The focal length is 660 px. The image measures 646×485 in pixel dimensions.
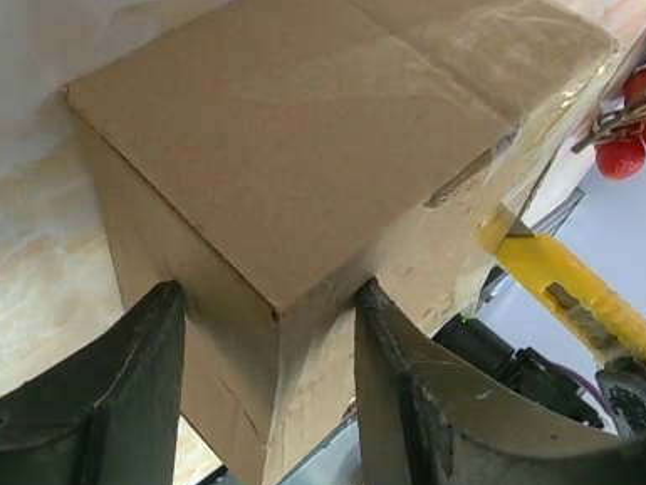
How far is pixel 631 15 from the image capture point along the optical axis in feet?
1.374

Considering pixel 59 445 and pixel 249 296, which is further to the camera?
pixel 249 296

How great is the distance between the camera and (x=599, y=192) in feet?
2.689

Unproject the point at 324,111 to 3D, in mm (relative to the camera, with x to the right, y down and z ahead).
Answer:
(0, -24, 121)

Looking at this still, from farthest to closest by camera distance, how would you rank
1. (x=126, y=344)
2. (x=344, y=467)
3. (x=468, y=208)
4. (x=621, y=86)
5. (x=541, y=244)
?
(x=344, y=467), (x=621, y=86), (x=541, y=244), (x=468, y=208), (x=126, y=344)

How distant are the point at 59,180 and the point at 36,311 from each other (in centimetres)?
4.1

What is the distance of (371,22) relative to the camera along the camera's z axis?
5.32 inches

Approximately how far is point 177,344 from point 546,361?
20.12 inches

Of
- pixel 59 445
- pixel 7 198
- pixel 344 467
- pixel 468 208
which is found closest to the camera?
pixel 59 445

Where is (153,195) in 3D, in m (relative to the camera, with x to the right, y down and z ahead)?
(-0.029, -0.008, 0.109)

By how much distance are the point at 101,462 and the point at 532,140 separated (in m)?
0.112

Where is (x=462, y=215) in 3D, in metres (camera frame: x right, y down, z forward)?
(0.029, -0.006, 0.142)

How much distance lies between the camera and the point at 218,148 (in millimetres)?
114

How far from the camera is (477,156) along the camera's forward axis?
0.401 ft

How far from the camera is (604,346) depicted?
19.4 centimetres

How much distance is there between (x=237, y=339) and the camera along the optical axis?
122 mm

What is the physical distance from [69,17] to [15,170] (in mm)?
32

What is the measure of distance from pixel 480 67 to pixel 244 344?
0.071 metres

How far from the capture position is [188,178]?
110 millimetres

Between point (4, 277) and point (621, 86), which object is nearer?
point (4, 277)

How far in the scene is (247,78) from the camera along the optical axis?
0.124m

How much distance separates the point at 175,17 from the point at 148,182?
0.038m

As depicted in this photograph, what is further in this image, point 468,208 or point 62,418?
point 468,208
